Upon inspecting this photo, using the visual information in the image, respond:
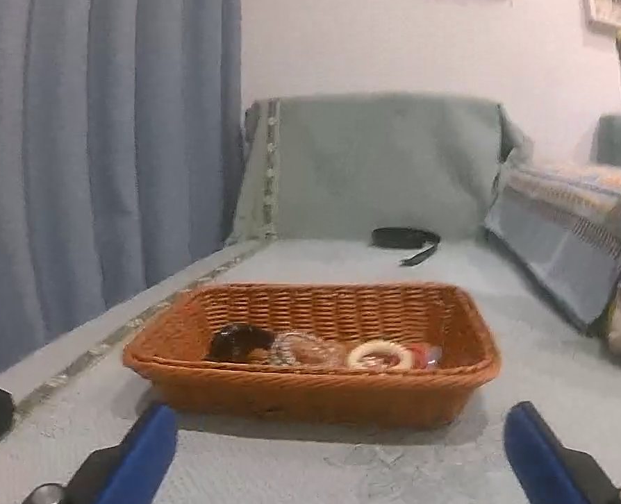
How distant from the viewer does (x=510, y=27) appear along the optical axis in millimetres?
1207

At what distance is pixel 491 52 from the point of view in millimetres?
1242

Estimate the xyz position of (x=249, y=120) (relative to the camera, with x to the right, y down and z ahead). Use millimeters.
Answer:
(-202, -433, 1351)

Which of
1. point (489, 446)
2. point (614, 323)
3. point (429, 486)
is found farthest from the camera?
point (614, 323)

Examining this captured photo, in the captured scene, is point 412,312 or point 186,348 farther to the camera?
point 412,312

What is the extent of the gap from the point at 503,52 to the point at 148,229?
1228 millimetres

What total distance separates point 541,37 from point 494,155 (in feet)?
1.746

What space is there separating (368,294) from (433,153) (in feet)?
2.849

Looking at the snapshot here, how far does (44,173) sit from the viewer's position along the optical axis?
0.632 meters

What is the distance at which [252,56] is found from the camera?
1402mm

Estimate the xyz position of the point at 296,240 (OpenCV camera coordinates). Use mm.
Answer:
(-40, -33, 1206)

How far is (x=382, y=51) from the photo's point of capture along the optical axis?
1.317 meters

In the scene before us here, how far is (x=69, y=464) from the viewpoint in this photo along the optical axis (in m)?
0.254

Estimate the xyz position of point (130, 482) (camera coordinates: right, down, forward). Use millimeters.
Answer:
(-42, 51, 81)

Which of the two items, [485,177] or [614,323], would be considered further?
[485,177]

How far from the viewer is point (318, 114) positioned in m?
1.261

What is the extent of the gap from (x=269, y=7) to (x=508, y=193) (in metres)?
1.038

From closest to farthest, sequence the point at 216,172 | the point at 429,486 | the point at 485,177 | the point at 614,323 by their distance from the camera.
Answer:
the point at 429,486
the point at 614,323
the point at 485,177
the point at 216,172

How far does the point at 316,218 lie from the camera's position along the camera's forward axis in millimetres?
1235

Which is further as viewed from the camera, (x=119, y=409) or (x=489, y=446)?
(x=119, y=409)

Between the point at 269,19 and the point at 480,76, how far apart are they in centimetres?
75.6

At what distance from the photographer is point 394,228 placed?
1.166 m

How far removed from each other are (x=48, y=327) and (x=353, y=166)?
0.904 metres
